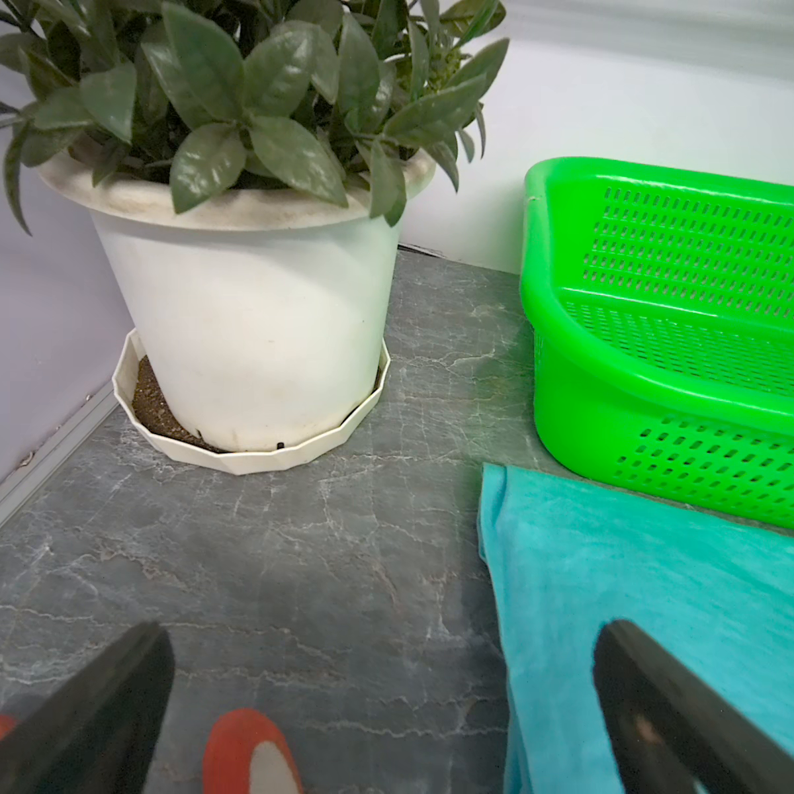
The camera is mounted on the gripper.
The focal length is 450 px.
For the fingers to point right at the glove, the wrist-cam view says move down.
Relative to the end effector, the glove falls on the left.
The fingertips would come level with the glove after a forward move of 21 mm.
